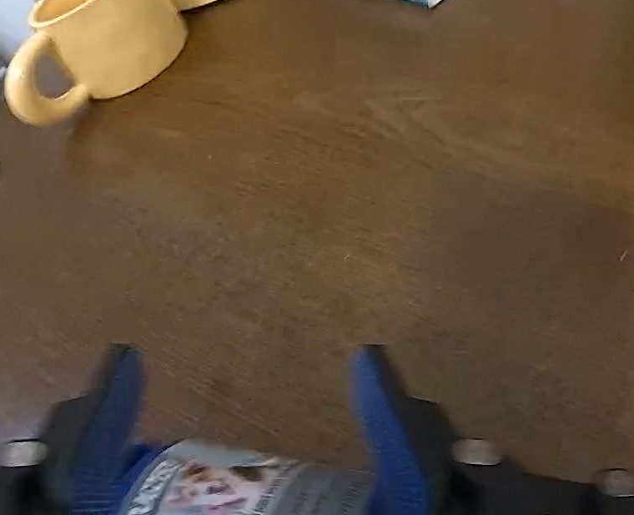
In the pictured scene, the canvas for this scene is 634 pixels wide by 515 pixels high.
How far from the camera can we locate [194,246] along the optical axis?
0.749 feet

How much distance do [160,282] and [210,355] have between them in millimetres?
47

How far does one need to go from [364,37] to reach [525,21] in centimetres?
9.6

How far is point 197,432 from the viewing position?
180 millimetres

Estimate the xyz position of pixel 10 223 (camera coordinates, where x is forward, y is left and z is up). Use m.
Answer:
(0.279, 0.190, 0.019)

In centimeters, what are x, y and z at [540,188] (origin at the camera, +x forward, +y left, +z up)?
(19.7, -9.3, 2.7)

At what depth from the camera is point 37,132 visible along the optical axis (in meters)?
0.328

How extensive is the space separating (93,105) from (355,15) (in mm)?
189

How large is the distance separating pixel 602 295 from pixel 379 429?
0.113 m

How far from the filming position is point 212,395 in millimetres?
187

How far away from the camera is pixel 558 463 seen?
0.468 ft

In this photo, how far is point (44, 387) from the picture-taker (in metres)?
0.207

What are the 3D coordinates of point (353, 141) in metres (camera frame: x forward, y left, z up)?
(0.237, -0.018, 0.054)

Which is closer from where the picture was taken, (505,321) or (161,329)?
(505,321)

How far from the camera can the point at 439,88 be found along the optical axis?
24.2 cm

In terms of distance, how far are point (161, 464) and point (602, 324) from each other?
0.488ft

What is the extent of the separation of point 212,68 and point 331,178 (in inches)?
5.21

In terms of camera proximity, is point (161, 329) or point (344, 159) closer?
point (161, 329)

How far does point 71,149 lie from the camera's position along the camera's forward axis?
0.299 m

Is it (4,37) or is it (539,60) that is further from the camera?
(4,37)

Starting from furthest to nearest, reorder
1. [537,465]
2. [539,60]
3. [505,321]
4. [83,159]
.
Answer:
[83,159] > [539,60] > [505,321] > [537,465]

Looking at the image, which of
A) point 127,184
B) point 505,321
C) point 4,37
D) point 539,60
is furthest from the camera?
point 4,37

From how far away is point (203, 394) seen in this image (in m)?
0.188
